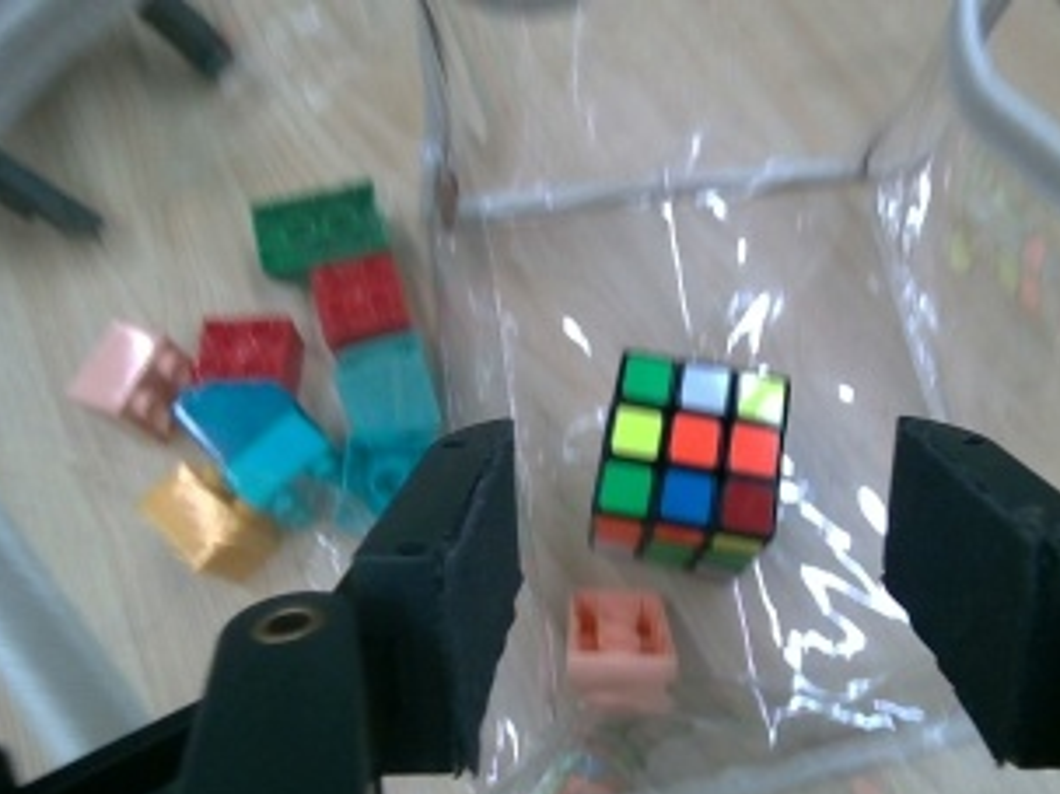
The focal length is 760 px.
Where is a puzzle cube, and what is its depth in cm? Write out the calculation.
Position in the image: (694, 435)
Opposite edges: (676, 564), (707, 363)
Size in pixels = √((707 − 676)² + (564 − 363)²) = 203 px
True size ≈ 6.9 cm
Distance from the camera = focal length × true size / size in pixels = 760 × 6.9 / 203 = 25.8 cm
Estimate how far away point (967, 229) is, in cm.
35.5
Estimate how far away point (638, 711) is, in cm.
26.0
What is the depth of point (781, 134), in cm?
36.4
